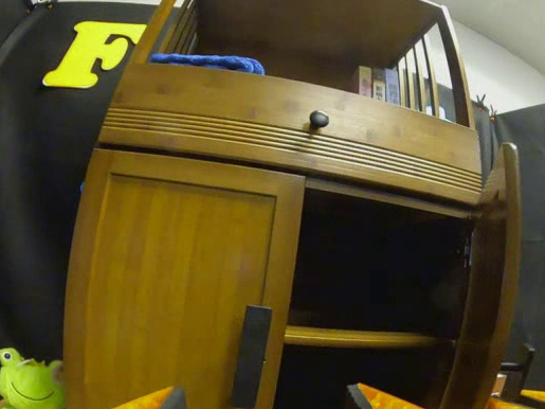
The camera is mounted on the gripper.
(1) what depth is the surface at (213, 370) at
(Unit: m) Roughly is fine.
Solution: 0.39 meters
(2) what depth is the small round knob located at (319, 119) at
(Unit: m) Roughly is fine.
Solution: 0.44 meters
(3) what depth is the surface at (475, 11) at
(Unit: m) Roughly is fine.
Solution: 1.41 meters
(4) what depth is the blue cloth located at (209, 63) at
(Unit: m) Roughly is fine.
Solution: 0.51 meters
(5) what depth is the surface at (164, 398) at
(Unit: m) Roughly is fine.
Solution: 0.12 meters
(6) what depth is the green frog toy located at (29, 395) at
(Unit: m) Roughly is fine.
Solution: 0.39 meters
